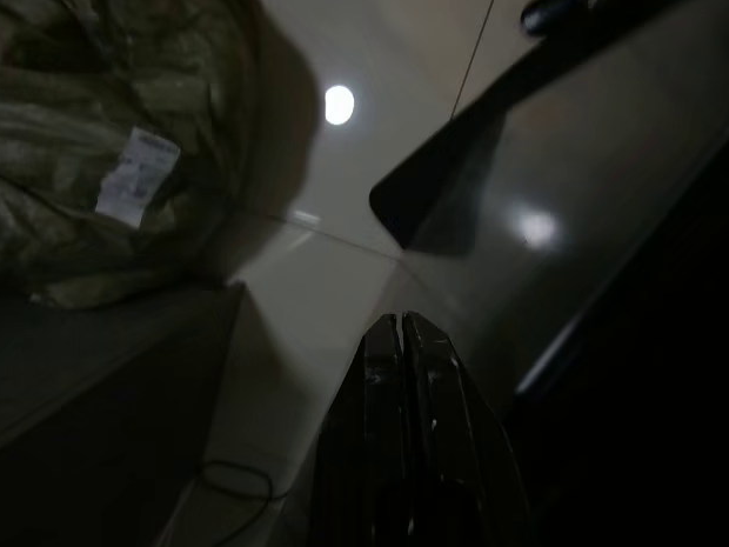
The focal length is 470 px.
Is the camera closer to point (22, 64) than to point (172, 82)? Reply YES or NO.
YES.

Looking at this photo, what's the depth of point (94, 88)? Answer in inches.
It's about 20.3 in away.

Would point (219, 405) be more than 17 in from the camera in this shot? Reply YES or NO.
YES.

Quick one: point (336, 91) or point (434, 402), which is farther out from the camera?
Point (336, 91) is the farther one.

